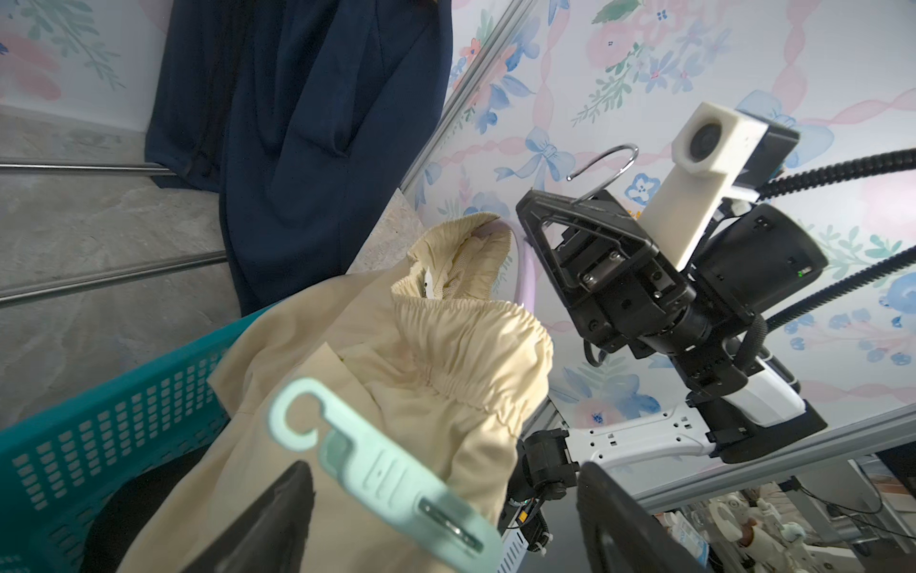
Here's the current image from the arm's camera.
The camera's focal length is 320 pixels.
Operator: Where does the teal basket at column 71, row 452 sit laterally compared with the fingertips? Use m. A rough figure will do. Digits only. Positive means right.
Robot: -0.29
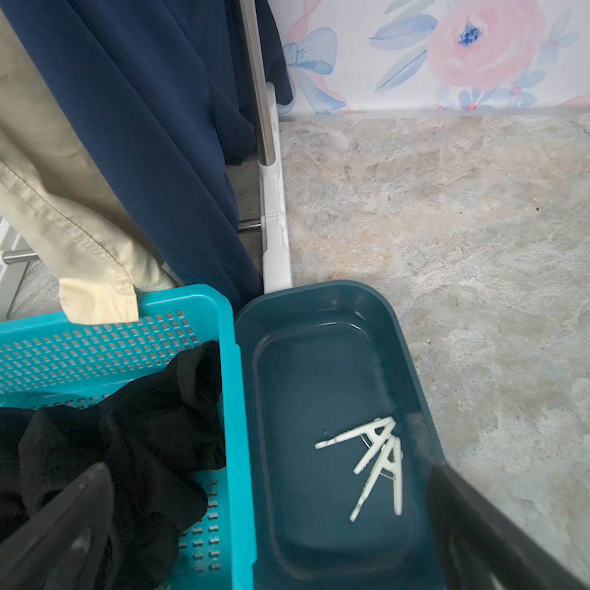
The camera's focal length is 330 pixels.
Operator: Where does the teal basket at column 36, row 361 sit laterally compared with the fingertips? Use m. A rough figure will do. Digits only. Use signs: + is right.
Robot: -0.26
